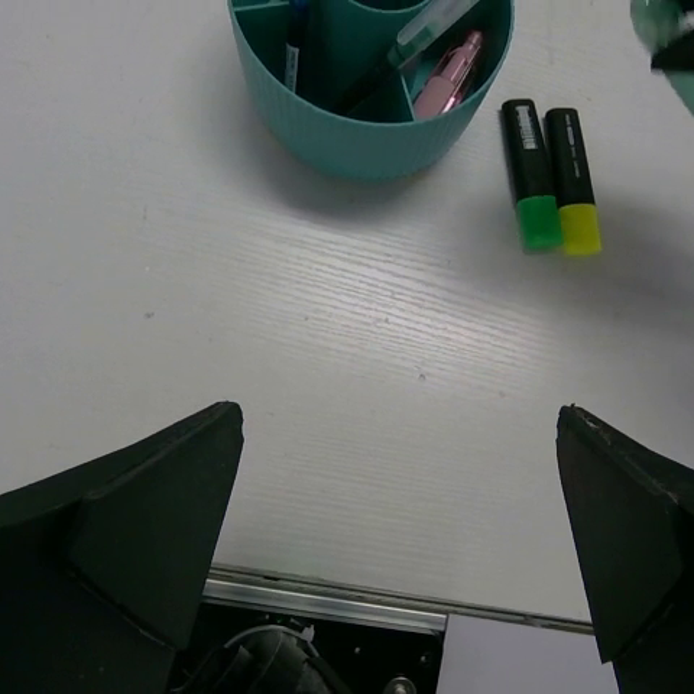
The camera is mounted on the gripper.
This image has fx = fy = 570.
1. Fingertips: closer than 10 centimetres to the pink marker?
A. Yes
B. No
B.
2. In the direction the fingers point, how far is the teal holder seen at (380, 143) ahead of the jaws?
A. 28.0 centimetres
B. 19.4 centimetres
B.
3. The teal holder seen at (380, 143) sits on which side of the fingers, left or right?
A. right
B. left
B.
4. How far must the jaws travel forward to reach the level of the blue pen seen at (301, 28)?
A. 23.1 centimetres
B. 42.4 centimetres
C. 12.6 centimetres
D. 6.9 centimetres
A.
5. Can you see if the blue pen seen at (301, 28) is left of the fingertips?
A. Yes
B. No
A.
